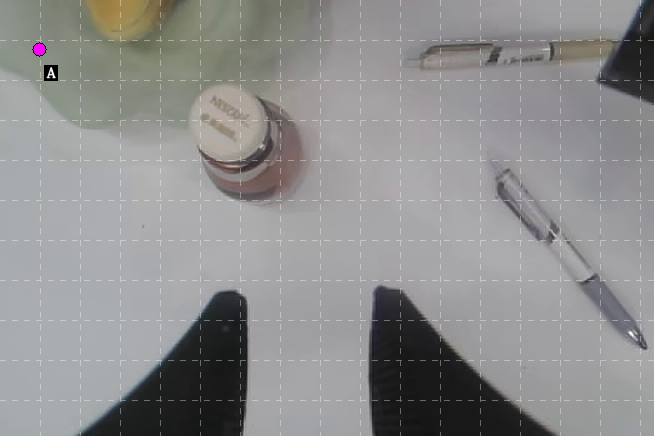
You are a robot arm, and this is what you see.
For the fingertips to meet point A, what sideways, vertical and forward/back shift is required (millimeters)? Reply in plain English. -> From the current fingertip position, point A is reached by moving 167 millimeters left, 0 millimeters up and 299 millimeters forward.
